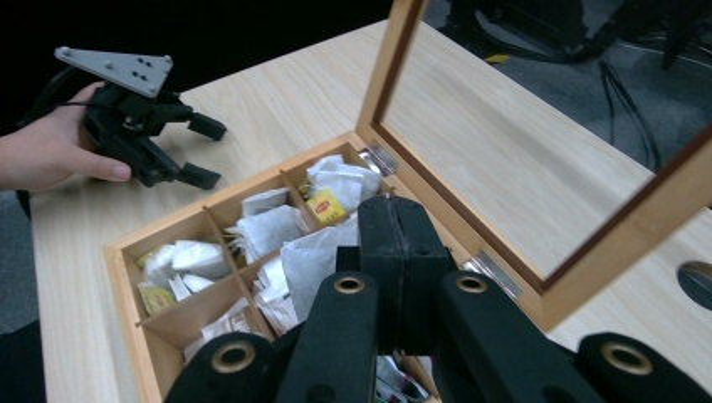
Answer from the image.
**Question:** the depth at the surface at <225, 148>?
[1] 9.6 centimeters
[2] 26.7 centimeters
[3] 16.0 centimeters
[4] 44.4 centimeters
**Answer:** [4]

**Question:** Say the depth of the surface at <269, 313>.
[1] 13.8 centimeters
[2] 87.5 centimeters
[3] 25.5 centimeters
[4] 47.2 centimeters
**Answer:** [3]

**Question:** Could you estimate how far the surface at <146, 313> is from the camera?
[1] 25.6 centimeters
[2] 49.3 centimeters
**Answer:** [1]

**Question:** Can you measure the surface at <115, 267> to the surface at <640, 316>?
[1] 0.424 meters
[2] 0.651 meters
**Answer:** [1]

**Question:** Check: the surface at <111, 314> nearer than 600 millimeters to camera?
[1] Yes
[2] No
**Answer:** [1]

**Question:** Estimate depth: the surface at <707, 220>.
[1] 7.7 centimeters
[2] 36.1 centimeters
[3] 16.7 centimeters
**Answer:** [2]

